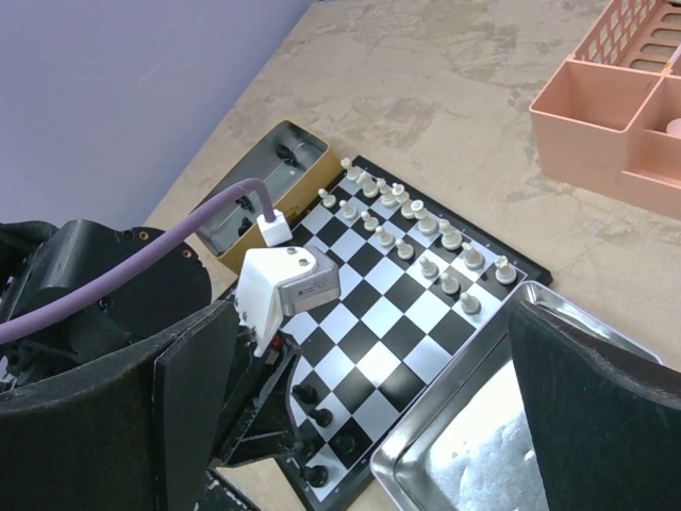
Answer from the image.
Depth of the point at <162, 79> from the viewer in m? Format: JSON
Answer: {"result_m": 0.746}
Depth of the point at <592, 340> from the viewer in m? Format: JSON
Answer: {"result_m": 0.103}
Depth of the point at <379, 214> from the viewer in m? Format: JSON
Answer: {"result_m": 0.501}
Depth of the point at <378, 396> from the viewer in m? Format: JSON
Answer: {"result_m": 0.396}
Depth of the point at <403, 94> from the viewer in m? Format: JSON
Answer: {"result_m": 0.611}
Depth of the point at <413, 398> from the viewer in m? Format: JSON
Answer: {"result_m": 0.381}
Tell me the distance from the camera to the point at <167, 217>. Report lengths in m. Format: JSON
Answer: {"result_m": 0.722}
